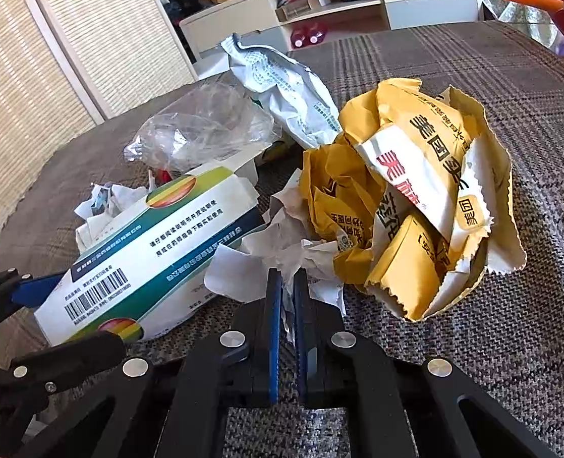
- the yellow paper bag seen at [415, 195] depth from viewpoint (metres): 0.09
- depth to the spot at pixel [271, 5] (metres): 1.17
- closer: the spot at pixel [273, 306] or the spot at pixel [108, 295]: spot at pixel [273, 306]
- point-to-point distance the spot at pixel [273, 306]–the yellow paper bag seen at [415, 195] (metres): 0.06
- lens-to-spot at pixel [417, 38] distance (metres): 0.34
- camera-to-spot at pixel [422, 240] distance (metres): 0.09
